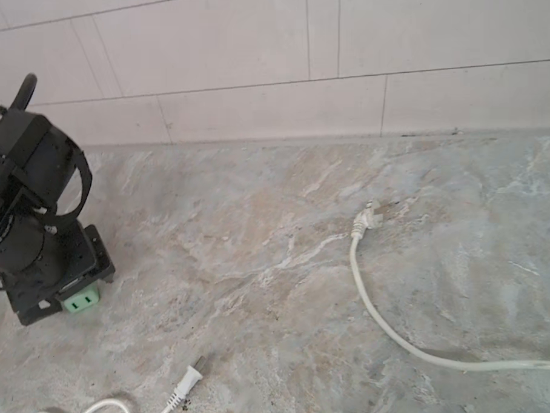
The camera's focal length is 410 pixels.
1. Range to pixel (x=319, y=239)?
20.3 inches.
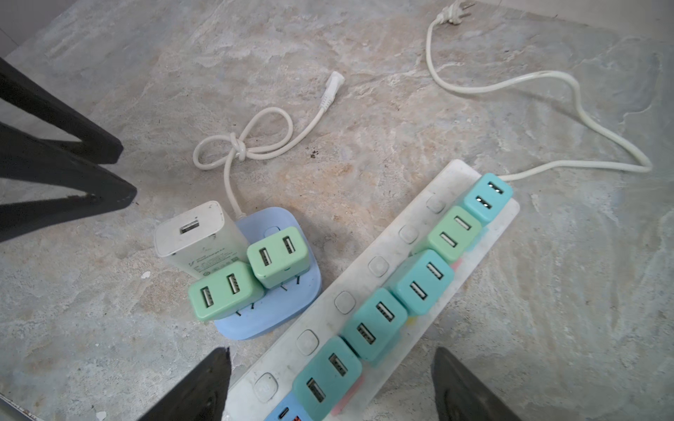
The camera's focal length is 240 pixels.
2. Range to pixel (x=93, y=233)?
10.3 inches.
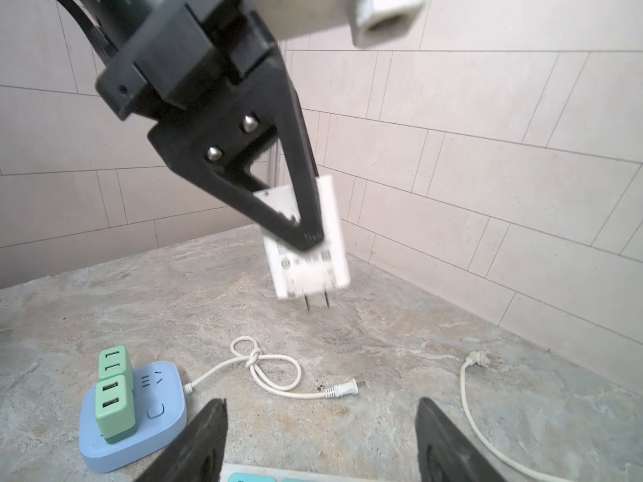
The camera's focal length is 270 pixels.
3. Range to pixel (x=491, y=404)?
15.7 inches.
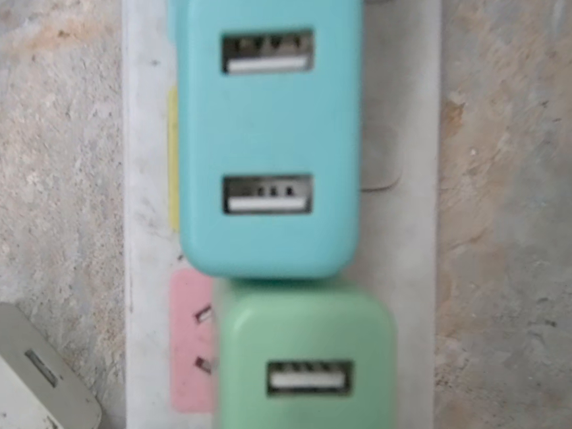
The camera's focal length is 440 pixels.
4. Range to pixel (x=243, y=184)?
3.0 inches.
